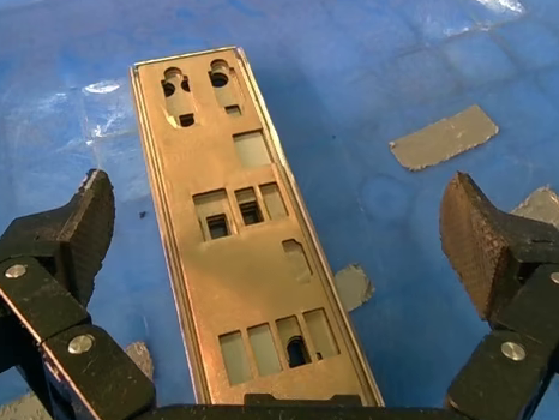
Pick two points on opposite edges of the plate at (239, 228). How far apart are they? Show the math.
Physical span ≈ 4.6 cm
Edges: (164, 254), (312, 224)
Span in pixels = √((312 − 164)² + (254 − 224)²) = 151 px
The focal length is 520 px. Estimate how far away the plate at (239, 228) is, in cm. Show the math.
Distance = focal length × physical span ÷ span in pixels = 520 × 4.6 ÷ 151 = 15.8 cm
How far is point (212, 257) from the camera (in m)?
0.154
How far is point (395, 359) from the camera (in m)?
0.158
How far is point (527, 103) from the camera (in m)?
0.221
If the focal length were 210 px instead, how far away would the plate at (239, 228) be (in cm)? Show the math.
Distance = focal length × physical span ÷ span in pixels = 210 × 4.6 ÷ 151 = 6.4 cm
